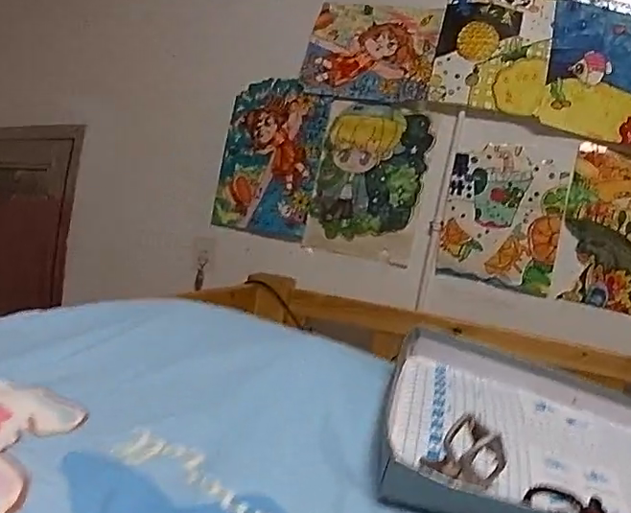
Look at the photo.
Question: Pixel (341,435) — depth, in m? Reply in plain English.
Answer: The distance from the camera to pixel (341,435) is 0.43 metres.

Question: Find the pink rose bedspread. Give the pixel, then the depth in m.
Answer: I can't spot any pink rose bedspread.

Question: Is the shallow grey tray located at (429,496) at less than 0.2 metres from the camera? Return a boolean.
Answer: False

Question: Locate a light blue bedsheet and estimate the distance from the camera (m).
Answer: (312,477), 0.38 metres

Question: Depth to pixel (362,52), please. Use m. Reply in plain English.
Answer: Looking through the camera, pixel (362,52) is about 1.37 metres away.

